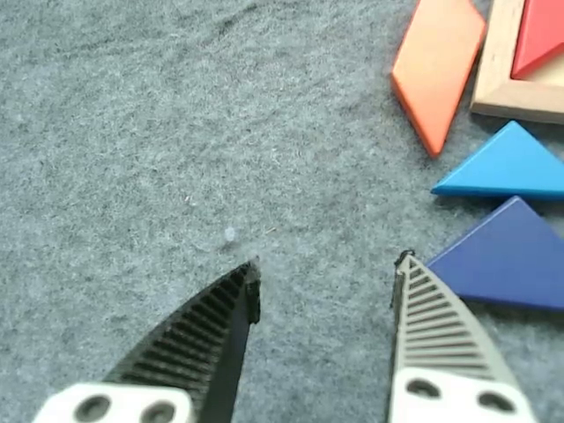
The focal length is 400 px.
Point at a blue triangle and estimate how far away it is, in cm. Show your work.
Pixel: (507, 162)
Edge pixels: (497, 195), (500, 128)
Apparent size = √((500 - 497)² + (195 - 128)²) = 67 px
Actual size ≈ 2.2 cm
Distance = focal length × actual size / apparent size = 400 × 2.2 / 67 = 13.1 cm
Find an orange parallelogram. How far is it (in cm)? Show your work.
Pixel: (438, 66)
Edge pixels: (395, 57), (464, 83)
Apparent size = √((464 - 395)² + (83 - 57)²) = 74 px
Actual size ≈ 2.5 cm
Distance = focal length × actual size / apparent size = 400 × 2.5 / 74 = 13.5 cm
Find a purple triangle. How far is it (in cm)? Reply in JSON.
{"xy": [502, 259], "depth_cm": 12.3}
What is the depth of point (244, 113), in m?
0.17
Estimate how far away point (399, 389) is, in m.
0.07
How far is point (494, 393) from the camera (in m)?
0.07
